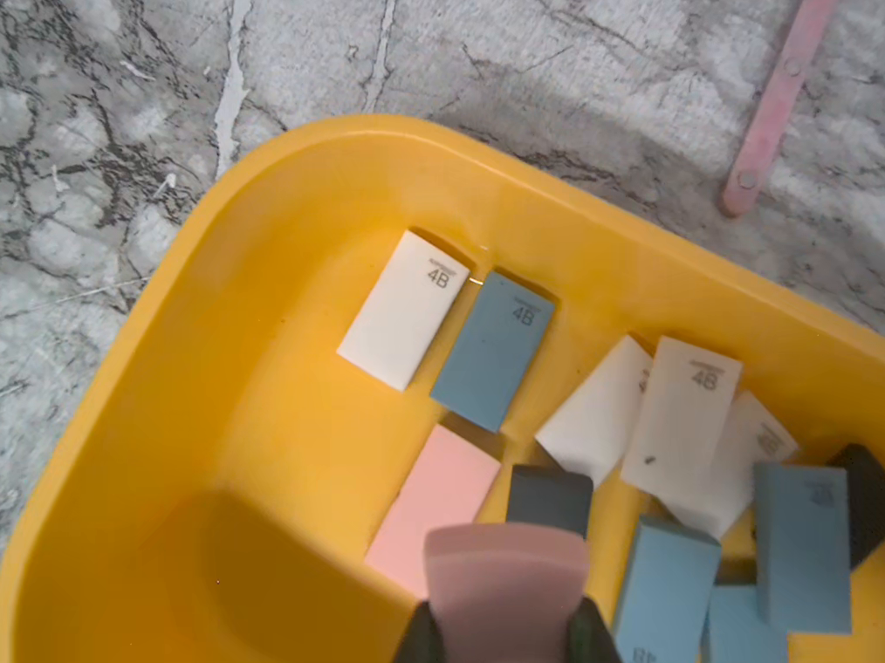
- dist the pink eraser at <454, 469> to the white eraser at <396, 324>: 0.05 m
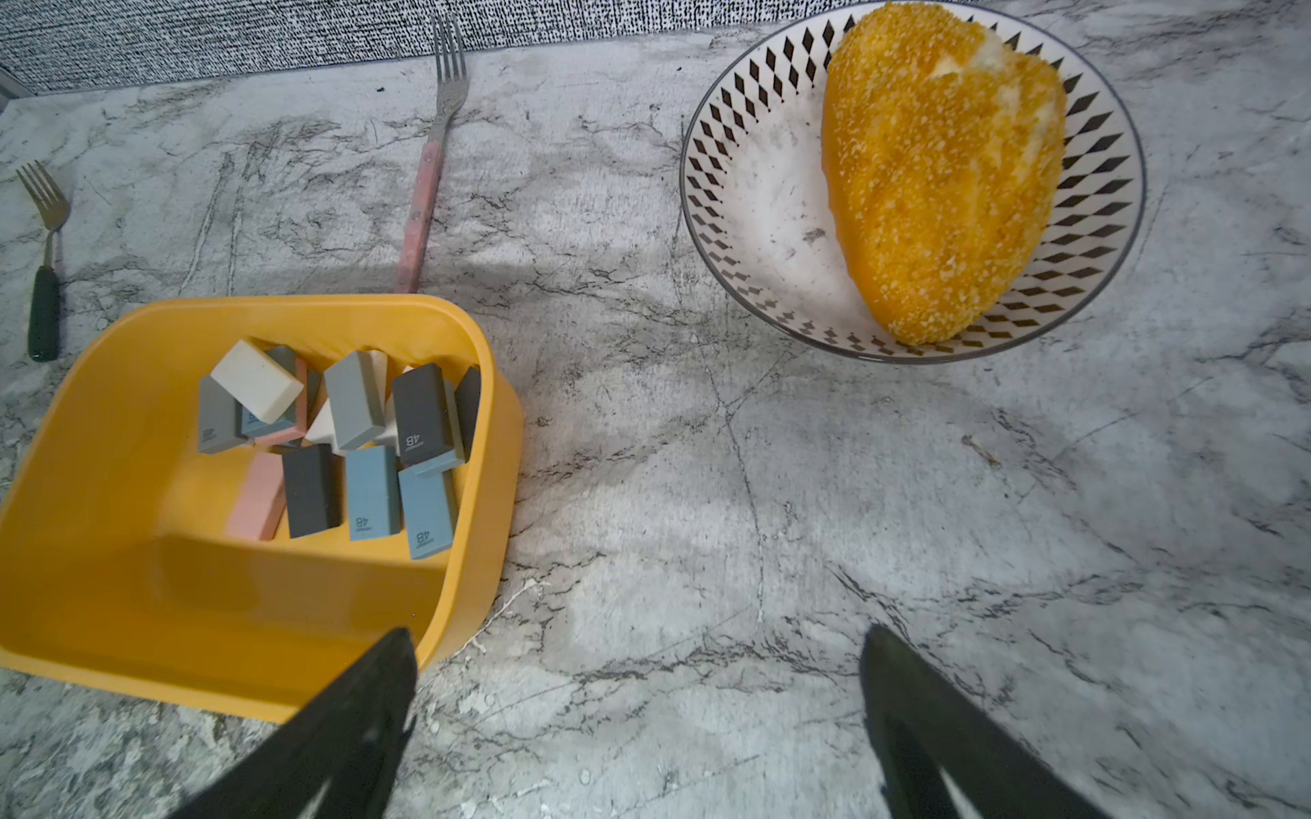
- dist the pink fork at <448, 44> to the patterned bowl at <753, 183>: 0.28 m
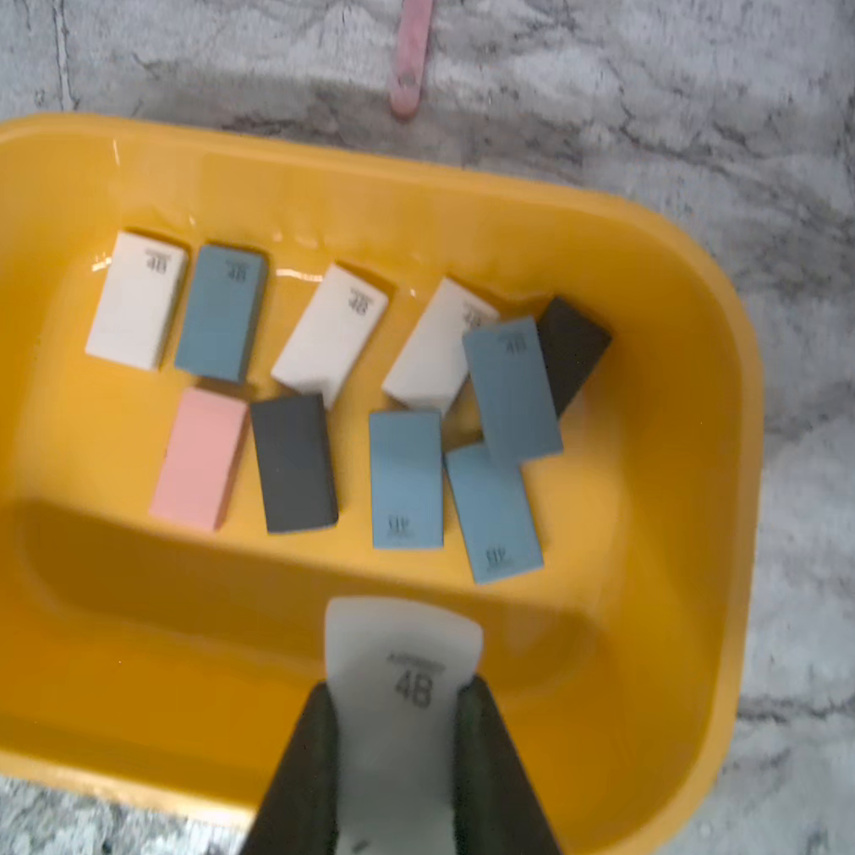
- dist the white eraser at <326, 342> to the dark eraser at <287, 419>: 0.03 m
